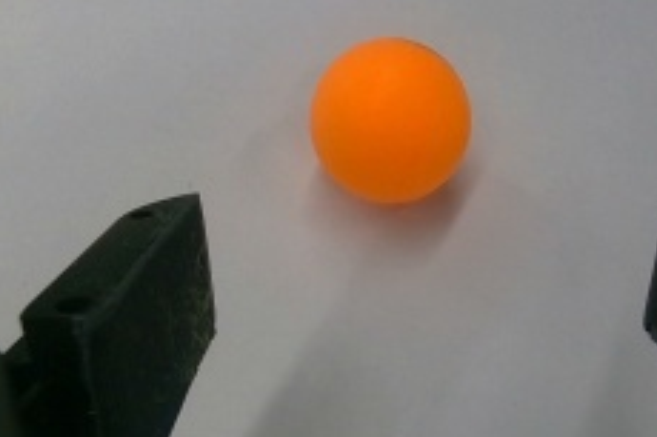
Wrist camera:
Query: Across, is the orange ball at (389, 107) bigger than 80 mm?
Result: no
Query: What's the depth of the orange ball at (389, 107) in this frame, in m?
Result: around 0.137 m
